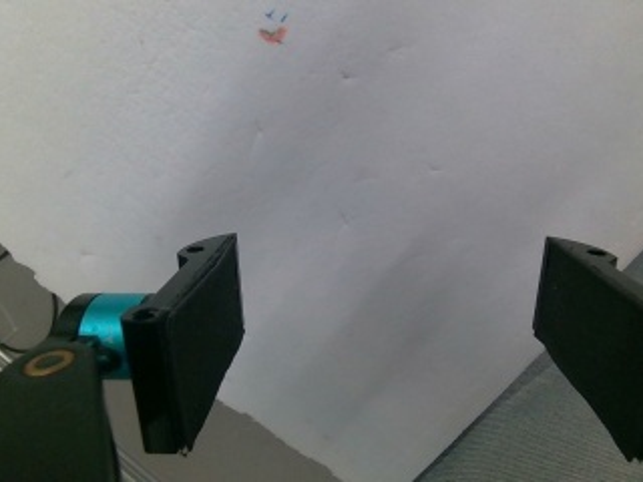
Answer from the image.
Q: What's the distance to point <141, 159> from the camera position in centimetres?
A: 17.0 cm.
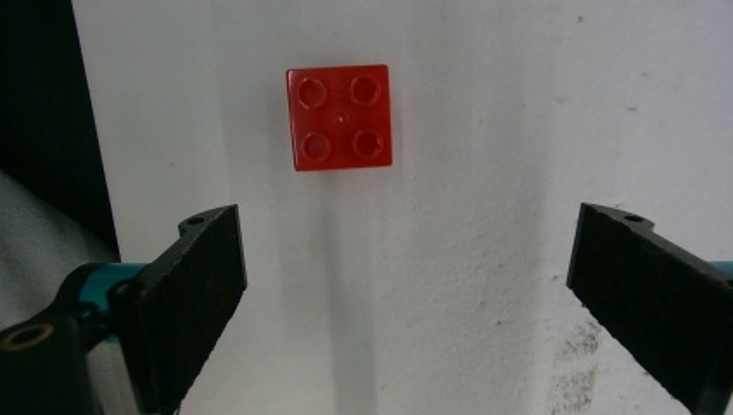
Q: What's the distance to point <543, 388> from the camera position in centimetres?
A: 19.0 cm.
